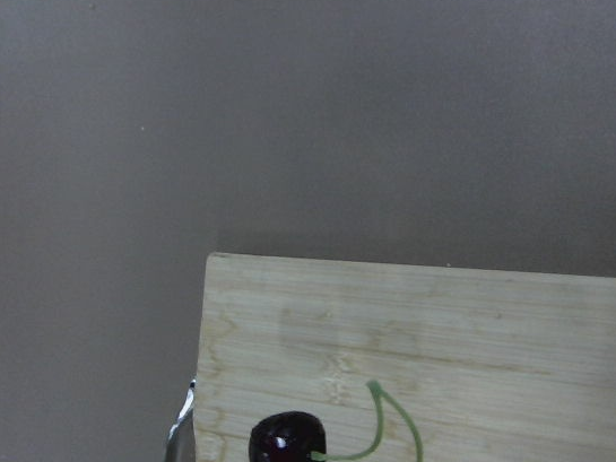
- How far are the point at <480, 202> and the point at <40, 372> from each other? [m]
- 0.268 m
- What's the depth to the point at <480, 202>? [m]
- 0.237 m
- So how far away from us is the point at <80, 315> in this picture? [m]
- 0.309 m
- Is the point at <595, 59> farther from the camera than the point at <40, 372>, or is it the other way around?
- the point at <40, 372>
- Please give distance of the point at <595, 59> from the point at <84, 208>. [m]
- 0.283 m
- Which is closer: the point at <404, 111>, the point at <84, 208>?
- the point at <404, 111>
